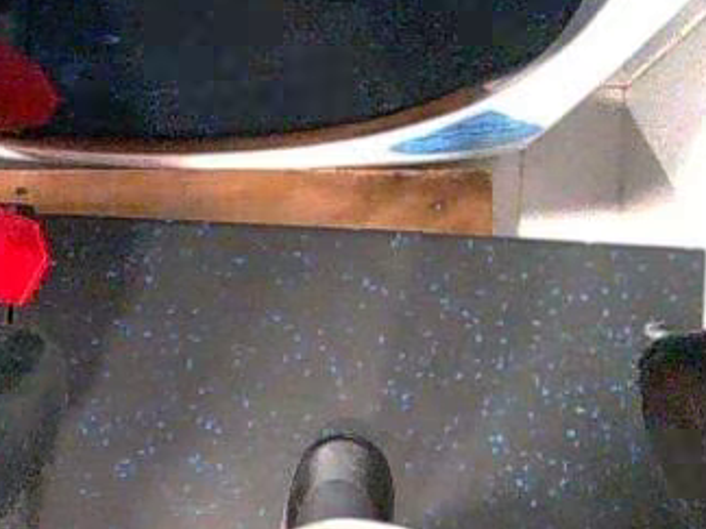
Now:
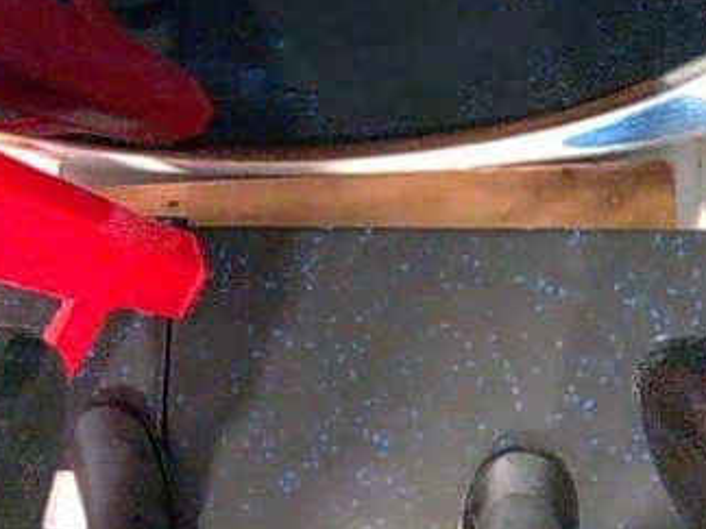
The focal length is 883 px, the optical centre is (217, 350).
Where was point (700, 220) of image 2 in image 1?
[509, 229]
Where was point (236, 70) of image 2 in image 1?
[81, 63]
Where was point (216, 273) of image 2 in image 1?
[59, 261]
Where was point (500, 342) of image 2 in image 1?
[326, 336]
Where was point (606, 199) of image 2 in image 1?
[430, 204]
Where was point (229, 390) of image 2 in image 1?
[69, 378]
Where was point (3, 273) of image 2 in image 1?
out of view
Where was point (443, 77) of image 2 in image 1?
[277, 82]
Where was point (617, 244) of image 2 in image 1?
[435, 248]
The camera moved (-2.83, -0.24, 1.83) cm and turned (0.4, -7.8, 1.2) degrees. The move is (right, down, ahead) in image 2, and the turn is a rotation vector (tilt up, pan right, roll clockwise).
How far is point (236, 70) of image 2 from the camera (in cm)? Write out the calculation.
In image 1: (81, 63)
Lens distortion: small
Corrected for the turn = (81, 63) rotated by (-0.4, 7.8, -1.2) degrees = (197, 75)
Shift in x = 197 - 236 = -39 px
Pixels from centre = 197 - 217 = -20 px
Depth = (focal length * move right - pixels from centre * move ahead) / shift = (883 * (-2.83) - (-20) * 1.83) / (-39) = (-2498.89 - (-36.6)) / (-39) = -2462.29 / (-39) = 63.1 cm
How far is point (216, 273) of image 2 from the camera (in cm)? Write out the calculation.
In image 1: (59, 261)
Lens distortion: small
Corrected for the turn = (59, 261) rotated by (-0.4, 7.8, -1.2) degrees = (179, 271)
Shift in x = 179 - 216 = -37 px
Pixels from centre = 179 - 217 = -38 px
Depth = (focal length * move right - pixels from centre * move ahead) / shift = (883 * (-2.83) - (-38) * 1.83) / (-37) = (-2498.89 - (-69.54)) / (-37) = -2429.35 / (-37) = 65.7 cm
